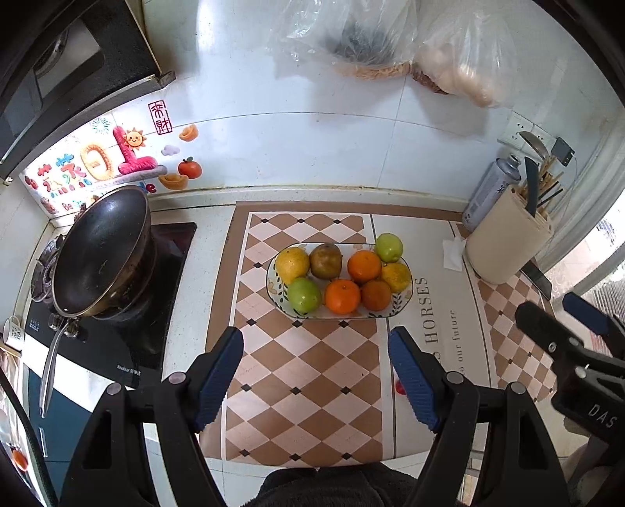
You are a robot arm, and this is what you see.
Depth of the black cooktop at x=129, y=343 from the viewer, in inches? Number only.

14.3

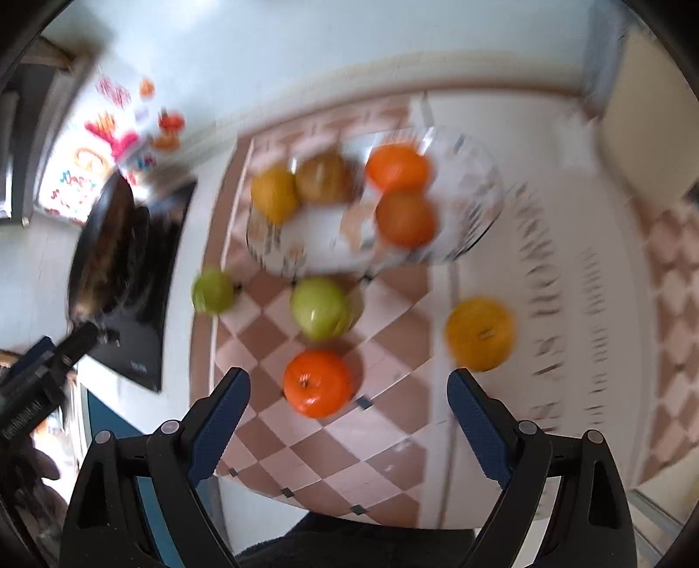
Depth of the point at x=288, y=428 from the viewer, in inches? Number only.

10.0

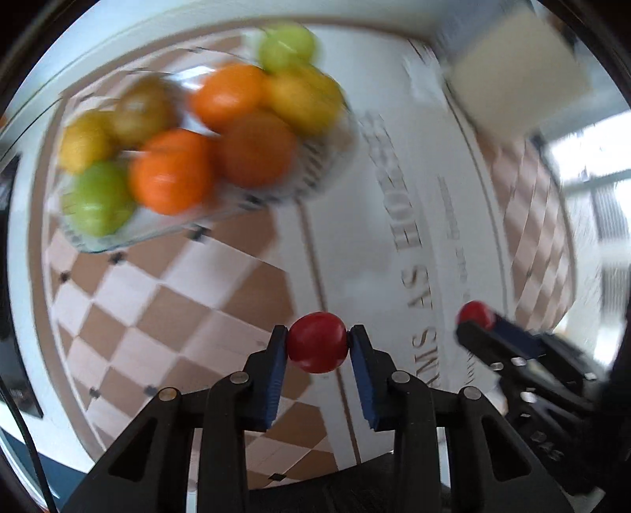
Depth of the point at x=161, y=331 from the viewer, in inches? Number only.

6.6

